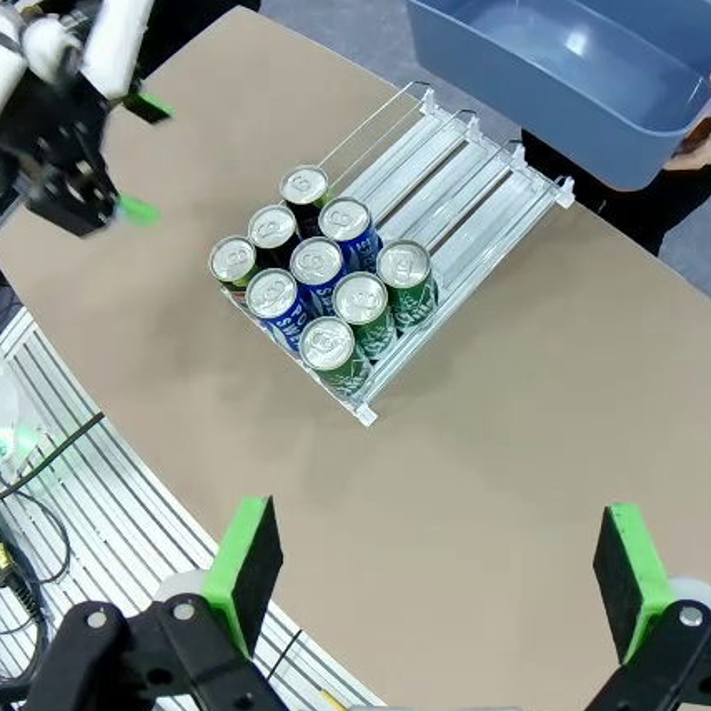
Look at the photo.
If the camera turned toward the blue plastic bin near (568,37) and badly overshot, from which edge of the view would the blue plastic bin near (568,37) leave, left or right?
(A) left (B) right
A
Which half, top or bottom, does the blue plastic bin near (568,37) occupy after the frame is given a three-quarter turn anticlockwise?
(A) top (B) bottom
B
